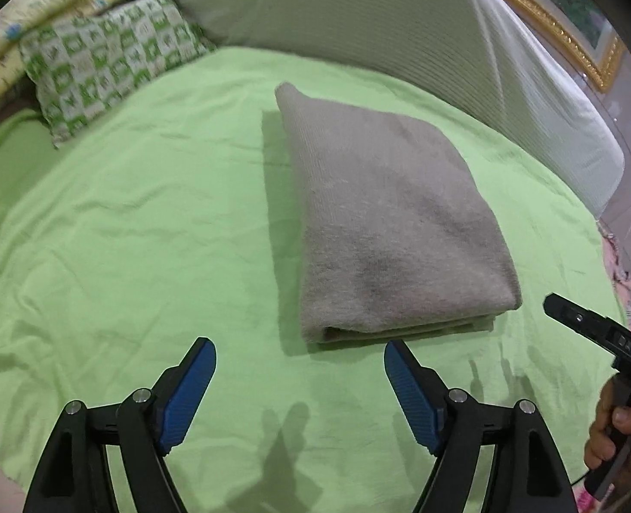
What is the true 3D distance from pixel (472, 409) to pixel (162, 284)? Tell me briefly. Looks like 0.210 m.
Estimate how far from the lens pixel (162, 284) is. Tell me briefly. Estimated at 0.183 m.
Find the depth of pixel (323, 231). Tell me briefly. I'd say 0.181 m.
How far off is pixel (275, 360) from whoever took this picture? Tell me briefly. Close to 0.172 m.
